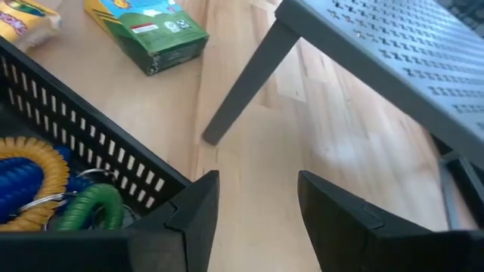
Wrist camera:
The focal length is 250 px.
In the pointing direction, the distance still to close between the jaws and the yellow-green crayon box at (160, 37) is 0.14 meters.
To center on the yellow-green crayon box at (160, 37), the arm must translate left.
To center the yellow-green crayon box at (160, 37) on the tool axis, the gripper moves 0.08 meters left and 0.06 meters up.
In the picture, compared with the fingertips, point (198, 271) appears lower.
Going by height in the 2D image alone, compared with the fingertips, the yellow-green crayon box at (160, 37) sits higher.
